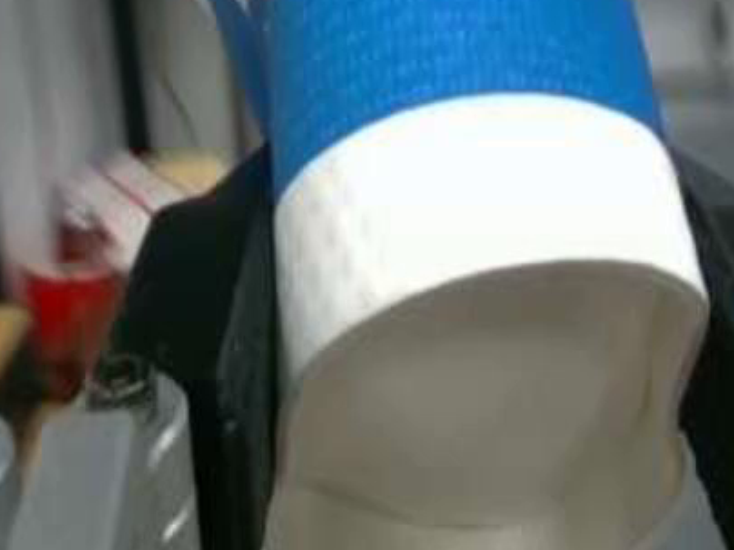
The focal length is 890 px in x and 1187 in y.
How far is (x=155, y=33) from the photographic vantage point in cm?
161.0

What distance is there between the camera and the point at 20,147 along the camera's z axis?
1050 mm

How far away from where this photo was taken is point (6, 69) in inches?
39.35

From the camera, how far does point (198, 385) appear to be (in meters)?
0.093

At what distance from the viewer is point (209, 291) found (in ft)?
0.336

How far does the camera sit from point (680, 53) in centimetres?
244.4

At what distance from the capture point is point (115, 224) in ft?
3.908

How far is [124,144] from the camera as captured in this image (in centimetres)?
136.3

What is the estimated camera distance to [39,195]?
1.107m
